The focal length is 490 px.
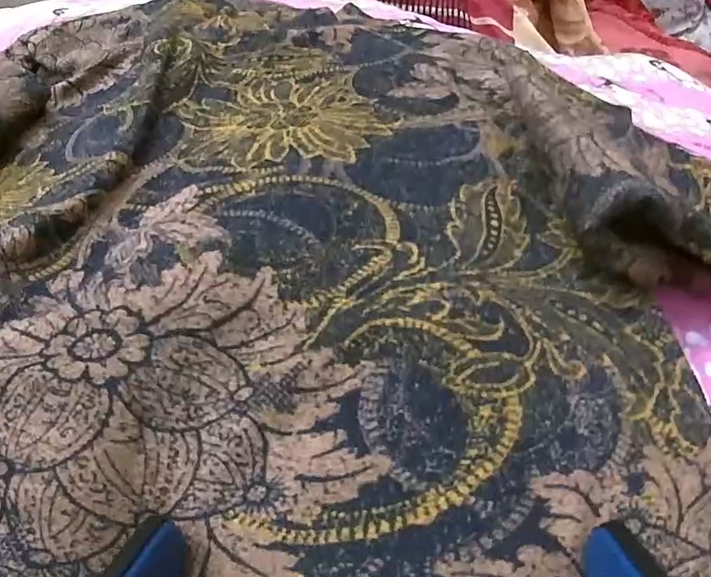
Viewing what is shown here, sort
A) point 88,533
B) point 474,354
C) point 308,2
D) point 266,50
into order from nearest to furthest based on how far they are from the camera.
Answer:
point 88,533 < point 474,354 < point 266,50 < point 308,2

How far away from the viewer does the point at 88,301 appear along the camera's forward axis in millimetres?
157

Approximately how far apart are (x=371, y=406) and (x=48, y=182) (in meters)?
0.203

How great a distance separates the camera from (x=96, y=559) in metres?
0.097

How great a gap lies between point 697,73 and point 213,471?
2.838ft

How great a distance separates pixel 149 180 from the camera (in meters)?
0.220

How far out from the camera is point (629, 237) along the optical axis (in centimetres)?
18.2

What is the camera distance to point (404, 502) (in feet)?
0.381

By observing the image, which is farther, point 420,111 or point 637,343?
point 420,111

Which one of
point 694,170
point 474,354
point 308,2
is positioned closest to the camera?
point 474,354

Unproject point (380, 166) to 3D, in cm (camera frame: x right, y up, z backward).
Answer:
(1.1, 5.8, -22.7)

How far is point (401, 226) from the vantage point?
0.200 meters

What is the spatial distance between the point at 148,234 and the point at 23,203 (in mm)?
87

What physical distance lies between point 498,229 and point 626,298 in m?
0.062

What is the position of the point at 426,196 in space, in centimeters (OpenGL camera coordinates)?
(3.1, 4.2, -21.4)

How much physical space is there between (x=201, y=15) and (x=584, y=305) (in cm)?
36.2

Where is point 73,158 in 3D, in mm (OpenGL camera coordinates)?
(-153, 78, -228)

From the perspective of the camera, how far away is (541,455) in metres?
0.127

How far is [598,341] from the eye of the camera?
0.534ft

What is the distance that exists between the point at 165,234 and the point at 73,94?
21.2 cm

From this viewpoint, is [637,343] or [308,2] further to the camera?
[308,2]

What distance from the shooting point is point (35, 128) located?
270 mm

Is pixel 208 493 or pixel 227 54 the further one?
pixel 227 54
